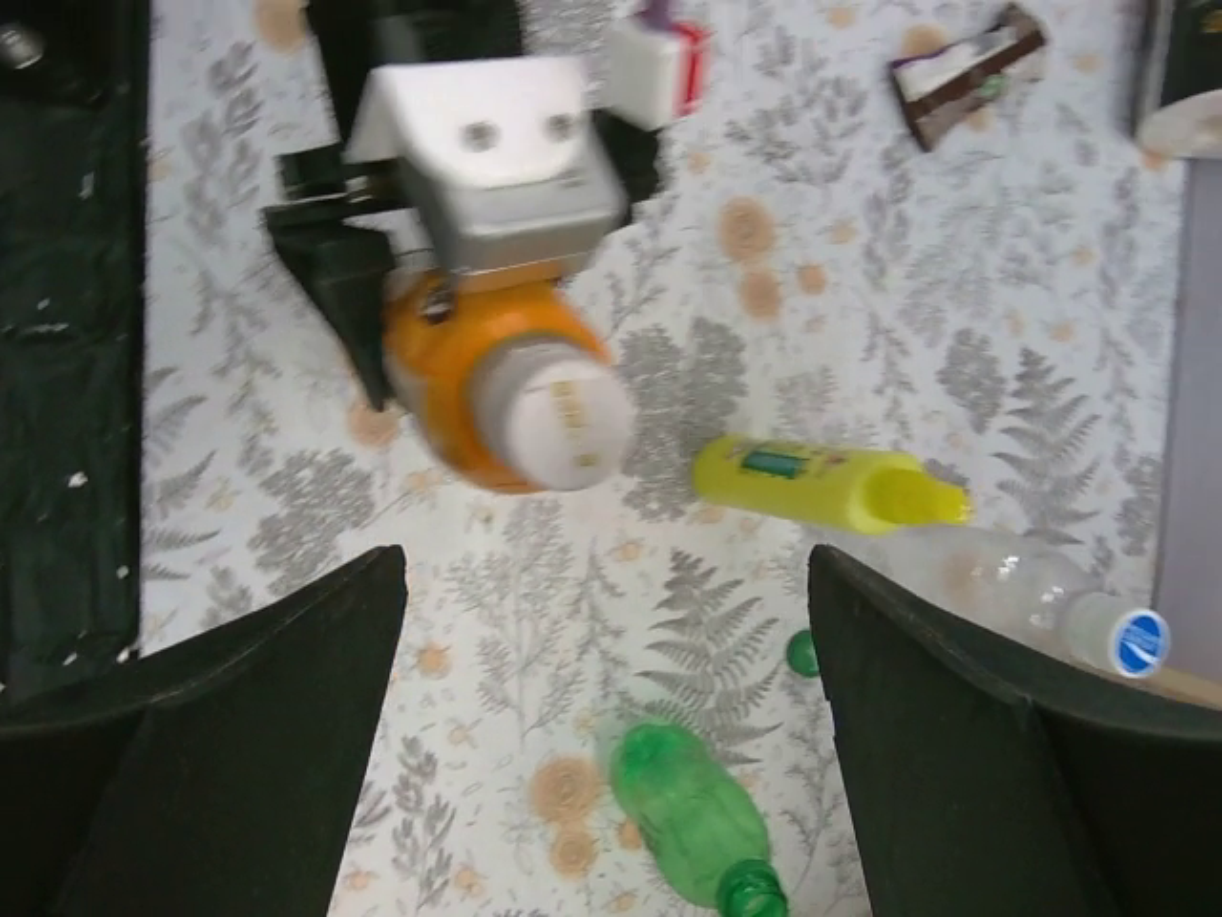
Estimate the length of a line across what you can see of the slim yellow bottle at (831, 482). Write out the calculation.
Real size ~ 3.7 cm
Edge pixels: (827, 526), (835, 448)
Size in the image = sqrt((835 - 827)**2 + (526 - 448)**2) = 78 px
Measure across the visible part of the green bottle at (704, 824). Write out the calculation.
Real size ~ 5.7 cm
Edge pixels: (655, 855), (749, 797)
Size in the image = sqrt((749 - 655)**2 + (855 - 797)**2) = 110 px
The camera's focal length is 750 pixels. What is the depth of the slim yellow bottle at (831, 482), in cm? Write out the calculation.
Distance from the camera = focal length * real size / size in the image = 750 * 3.7 / 78 = 35.6 cm
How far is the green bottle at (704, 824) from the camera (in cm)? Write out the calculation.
Distance from the camera = focal length * real size / size in the image = 750 * 5.7 / 110 = 38.9 cm
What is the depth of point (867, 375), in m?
0.50
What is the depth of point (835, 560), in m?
0.13
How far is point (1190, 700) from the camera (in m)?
0.43
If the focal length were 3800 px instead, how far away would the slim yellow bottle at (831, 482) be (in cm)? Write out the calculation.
Distance from the camera = focal length * real size / size in the image = 3800 * 3.7 / 78 = 180.3 cm
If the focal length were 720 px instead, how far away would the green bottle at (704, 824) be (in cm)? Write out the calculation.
Distance from the camera = focal length * real size / size in the image = 720 * 5.7 / 110 = 37.3 cm
